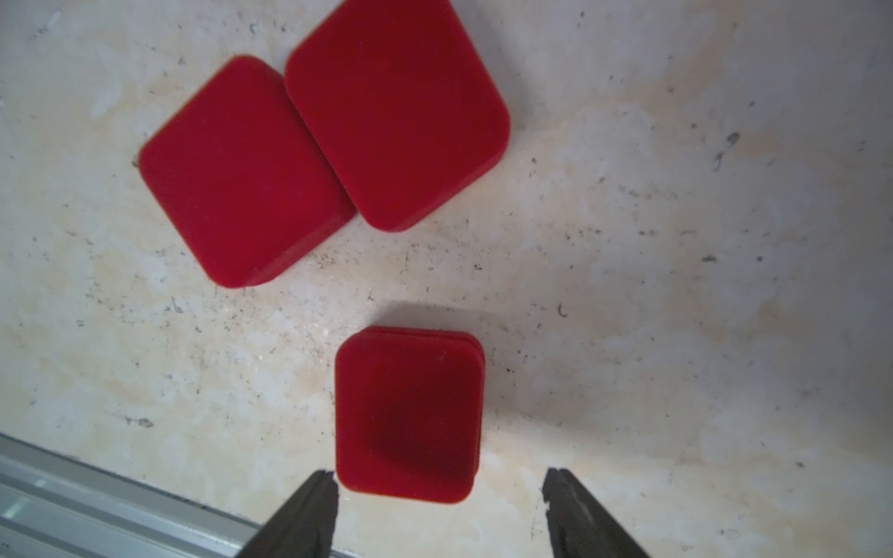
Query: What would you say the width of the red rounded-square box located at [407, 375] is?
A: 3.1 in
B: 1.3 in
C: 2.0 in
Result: C
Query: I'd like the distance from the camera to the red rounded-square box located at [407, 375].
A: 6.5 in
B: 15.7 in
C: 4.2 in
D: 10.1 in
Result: C
